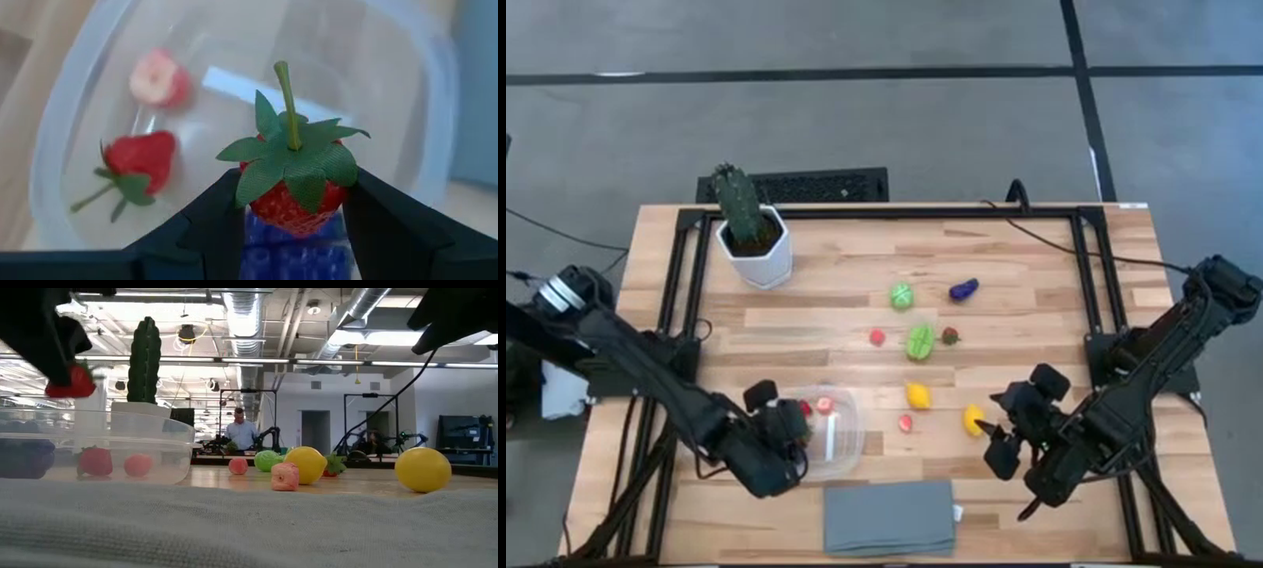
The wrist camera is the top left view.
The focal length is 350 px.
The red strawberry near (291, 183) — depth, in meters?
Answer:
The red strawberry near (291, 183) sits about 0.089 m away.
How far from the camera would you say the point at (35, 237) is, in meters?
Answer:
Roughly 0.186 m.
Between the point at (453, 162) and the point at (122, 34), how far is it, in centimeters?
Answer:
About 19.5 cm, straight-line.
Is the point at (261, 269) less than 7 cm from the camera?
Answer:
no
